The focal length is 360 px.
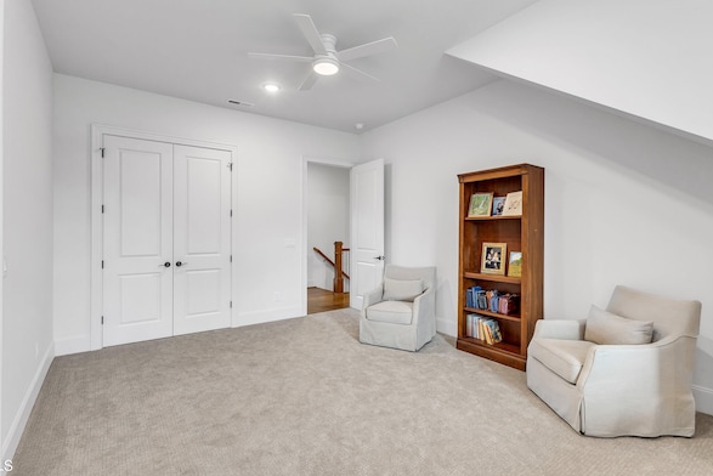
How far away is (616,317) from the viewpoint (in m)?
2.46

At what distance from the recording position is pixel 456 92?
3.88m

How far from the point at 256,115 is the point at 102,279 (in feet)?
8.44

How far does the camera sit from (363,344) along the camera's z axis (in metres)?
3.77

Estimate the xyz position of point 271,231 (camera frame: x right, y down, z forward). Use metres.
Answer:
(-1.12, -0.09, 4.75)

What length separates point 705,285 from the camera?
7.71 ft

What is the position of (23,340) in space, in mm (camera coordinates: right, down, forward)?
(-2094, 644, 2296)

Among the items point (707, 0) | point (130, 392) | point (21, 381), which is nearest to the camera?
point (707, 0)

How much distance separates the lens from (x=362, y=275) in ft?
17.0

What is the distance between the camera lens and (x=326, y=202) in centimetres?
768

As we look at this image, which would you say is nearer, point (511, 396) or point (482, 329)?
point (511, 396)

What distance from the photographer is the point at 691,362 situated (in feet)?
6.94

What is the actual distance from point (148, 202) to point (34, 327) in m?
1.66

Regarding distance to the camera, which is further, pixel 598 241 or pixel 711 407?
pixel 598 241

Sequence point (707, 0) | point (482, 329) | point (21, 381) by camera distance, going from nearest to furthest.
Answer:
point (707, 0)
point (21, 381)
point (482, 329)

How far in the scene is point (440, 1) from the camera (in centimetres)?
234

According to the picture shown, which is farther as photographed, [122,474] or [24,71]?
[24,71]

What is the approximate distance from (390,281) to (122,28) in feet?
11.0

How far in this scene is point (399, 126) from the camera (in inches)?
190

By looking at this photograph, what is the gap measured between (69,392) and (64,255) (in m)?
1.48

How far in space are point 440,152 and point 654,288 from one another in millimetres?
2470

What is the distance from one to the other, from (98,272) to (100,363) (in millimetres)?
929

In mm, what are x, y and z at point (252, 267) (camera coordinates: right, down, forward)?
(-1336, 377, 4606)
